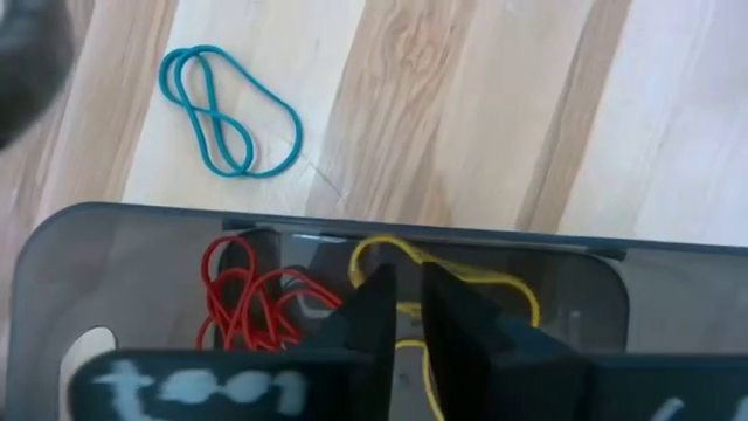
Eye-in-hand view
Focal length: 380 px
> how far is the shallow dark grey plastic bin near (x=108, y=253) in front of gripper along the direction its pointing
6.9 centimetres.
> How far left or right of the fingertips is the shallow dark grey plastic bin near (x=108, y=253)?
14.1 centimetres to the left.
